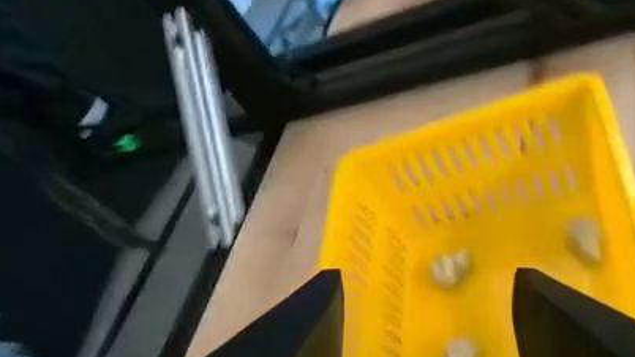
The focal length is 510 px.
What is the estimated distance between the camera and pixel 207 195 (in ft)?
1.157

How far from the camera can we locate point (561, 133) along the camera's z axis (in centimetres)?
19.1

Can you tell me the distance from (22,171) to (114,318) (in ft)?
2.094

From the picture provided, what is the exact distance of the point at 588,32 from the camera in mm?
264

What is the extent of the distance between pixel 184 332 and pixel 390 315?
150 millimetres

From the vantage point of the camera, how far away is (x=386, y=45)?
14.30 inches

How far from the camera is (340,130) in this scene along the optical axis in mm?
355

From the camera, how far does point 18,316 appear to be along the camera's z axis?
1983 mm

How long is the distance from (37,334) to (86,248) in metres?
0.351

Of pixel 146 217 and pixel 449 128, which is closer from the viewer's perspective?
pixel 449 128

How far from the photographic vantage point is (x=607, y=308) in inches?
3.02

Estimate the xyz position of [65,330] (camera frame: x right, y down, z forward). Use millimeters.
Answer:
(-969, 596, 2097)

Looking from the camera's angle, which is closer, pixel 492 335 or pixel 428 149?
pixel 492 335

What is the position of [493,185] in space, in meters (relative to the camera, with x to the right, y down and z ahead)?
(0.078, 0.003, 0.219)

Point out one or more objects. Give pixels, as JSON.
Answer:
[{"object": "yellow mesh basket", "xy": [394, 202]}]

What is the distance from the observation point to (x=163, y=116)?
1.669 ft

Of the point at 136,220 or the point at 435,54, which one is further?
the point at 136,220

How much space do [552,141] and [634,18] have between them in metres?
0.115
